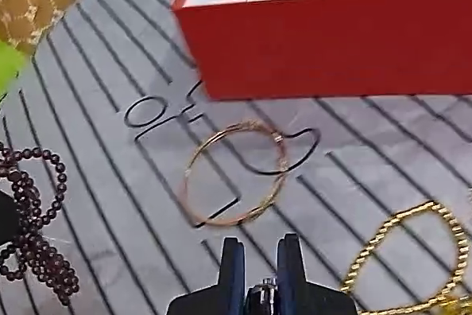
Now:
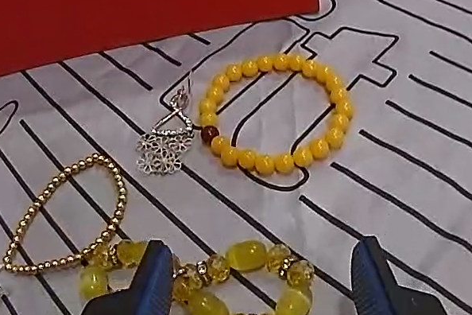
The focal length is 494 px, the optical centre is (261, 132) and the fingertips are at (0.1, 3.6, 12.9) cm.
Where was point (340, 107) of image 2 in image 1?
out of view
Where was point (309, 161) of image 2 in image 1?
out of view
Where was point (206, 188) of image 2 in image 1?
out of view
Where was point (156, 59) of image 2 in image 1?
[469, 111]
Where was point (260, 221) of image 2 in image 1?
out of view
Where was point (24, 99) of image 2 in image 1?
[325, 129]
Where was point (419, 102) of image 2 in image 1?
out of view
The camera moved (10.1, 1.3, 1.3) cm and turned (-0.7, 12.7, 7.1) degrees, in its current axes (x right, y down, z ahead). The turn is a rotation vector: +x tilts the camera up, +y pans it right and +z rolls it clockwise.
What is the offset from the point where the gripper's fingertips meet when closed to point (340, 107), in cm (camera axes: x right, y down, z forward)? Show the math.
Match in image 1: out of view, so can't triangulate
Estimated depth ~ 19.8 cm
Right of the camera = (x - centre x) * depth / focal length = (340 - 261) * 19.8 / 494 = 3.2 cm
Down from the camera = (y - centre y) * depth / focal length = (107 - 132) * 19.8 / 494 = -1.0 cm
From the fingertips = (right, down, depth) - fingertips = (3.2, -1.0, 19.8) - (0.1, 3.6, 12.9) = (3.1, -4.6, 6.9) cm
Between the fingers? no
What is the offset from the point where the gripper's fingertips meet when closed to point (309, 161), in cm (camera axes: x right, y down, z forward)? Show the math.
Match in image 1: out of view, so can't triangulate
Estimated depth ~ 18.8 cm
Right of the camera = (x - centre x) * depth / focal length = (309 - 261) * 18.8 / 494 = 1.8 cm
Down from the camera = (y - centre y) * depth / focal length = (161 - 132) * 18.8 / 494 = 1.1 cm
From the fingertips = (right, down, depth) - fingertips = (1.8, 1.1, 18.8) - (0.1, 3.6, 12.9) = (1.7, -2.5, 5.9) cm
Between the fingers? no
